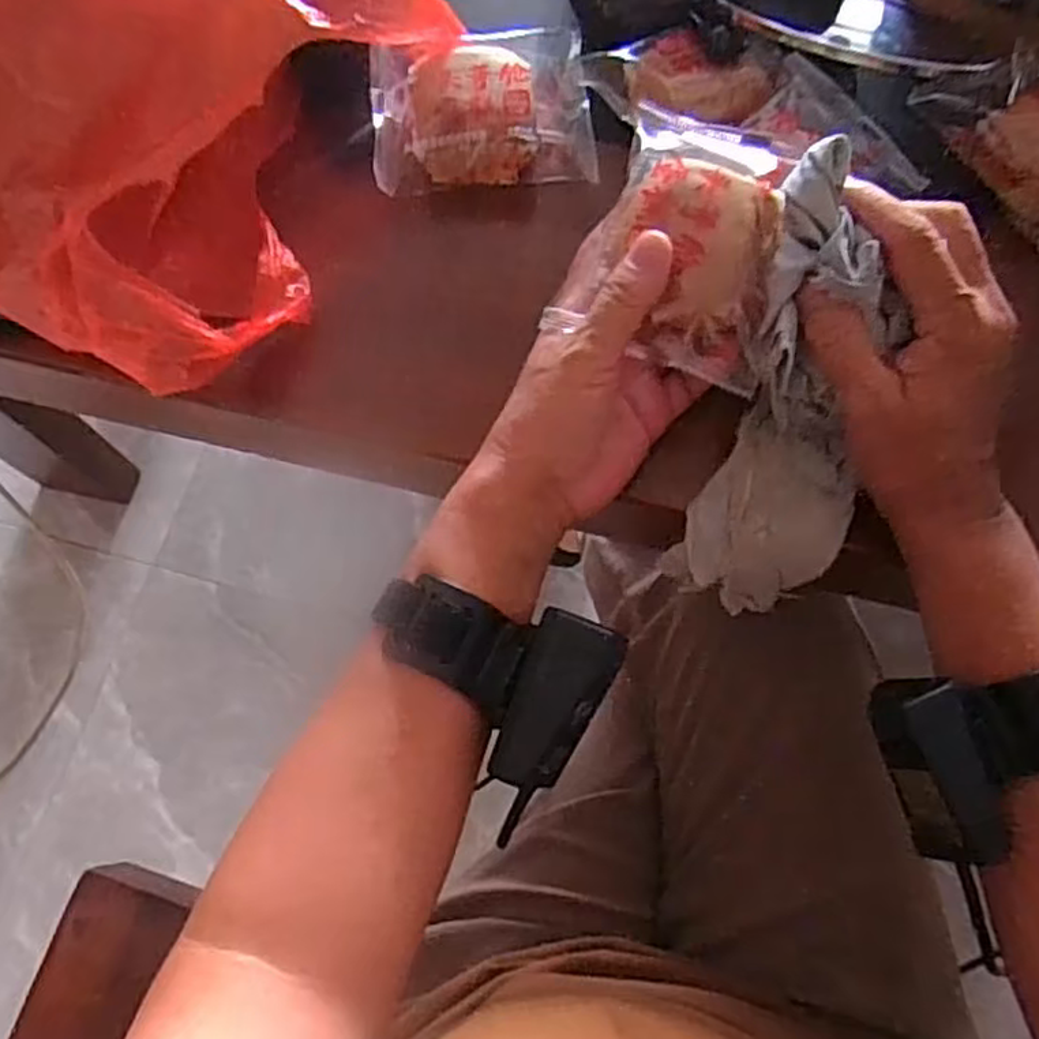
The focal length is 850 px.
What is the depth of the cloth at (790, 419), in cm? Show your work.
Edge pixels: (846, 138), (718, 596)
Real size ≈ 20.9 cm
Apparent size = √((846 − 718)² + (596 − 138)²) = 476 px
Distance from the camera = focal length × real size ÷ apparent size = 850 × 20.9 ÷ 476 = 37.3 cm
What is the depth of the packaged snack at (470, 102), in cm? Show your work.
Edge pixels: (371, 114), (590, 115)
Real size ≈ 11.4 cm
Apparent size = √((590 − 371)² + (115 − 114)²) = 219 px
Distance from the camera = focal length × real size ÷ apparent size = 850 × 11.4 ÷ 219 = 44.2 cm
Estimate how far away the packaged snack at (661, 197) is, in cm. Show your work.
Edge pixels: (727, 131), (652, 362)
Real size ≈ 10.4 cm
Apparent size = √((727 − 652)² + (362 − 131)²) = 243 px
Distance from the camera = focal length × real size ÷ apparent size = 850 × 10.4 ÷ 243 = 36.4 cm
